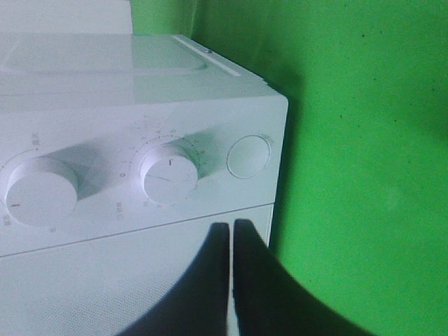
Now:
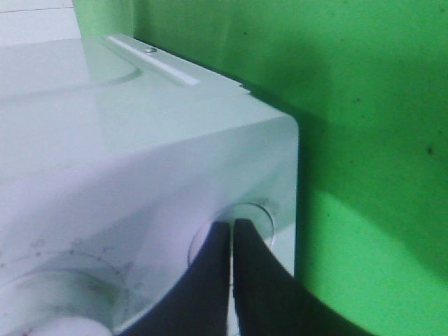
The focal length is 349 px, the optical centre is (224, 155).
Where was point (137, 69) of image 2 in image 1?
[204, 64]
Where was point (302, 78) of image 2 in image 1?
[296, 80]
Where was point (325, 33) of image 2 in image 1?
[310, 59]
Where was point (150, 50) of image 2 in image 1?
[207, 51]
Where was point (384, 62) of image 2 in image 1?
[331, 77]
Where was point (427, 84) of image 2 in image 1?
[345, 88]
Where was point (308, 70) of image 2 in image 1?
[300, 76]
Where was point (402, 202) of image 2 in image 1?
[331, 142]
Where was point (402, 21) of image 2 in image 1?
[340, 60]
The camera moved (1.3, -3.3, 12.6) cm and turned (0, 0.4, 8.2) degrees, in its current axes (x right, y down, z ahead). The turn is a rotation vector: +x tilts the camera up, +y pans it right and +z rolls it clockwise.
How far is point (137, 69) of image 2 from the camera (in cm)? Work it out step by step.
Same point in image 1: (204, 64)
Lens distortion: small
Without the rotation = (204, 64) rotated by (0, -0.4, -8.2) degrees = (189, 68)
Parallax in x = 189 - 137 = 52 px
Pixels from centre = 189 - 224 = -35 px
Depth = (focal length × move right - pixels from centre × move ahead) / parallax = (349 × 1.3 - (-35) × 12.6) / 52 = (453.7 - (-441)) / 52 = 894.7 / 52 = 17.2 cm
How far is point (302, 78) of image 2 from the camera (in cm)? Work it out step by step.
Same point in image 1: (296, 80)
Lens distortion: small
Without the rotation = (296, 80) rotated by (0, -0.4, -8.2) degrees = (282, 71)
Parallax in x = 282 - 302 = -20 px
Pixels from centre = 282 - 224 = 58 px
Depth = (focal length × move right - pixels from centre × move ahead) / parallax = (349 × 1.3 - 58 × 12.6) / (-20) = (453.7 - 730.8) / (-20) = -277.1 / (-20) = 13.9 cm
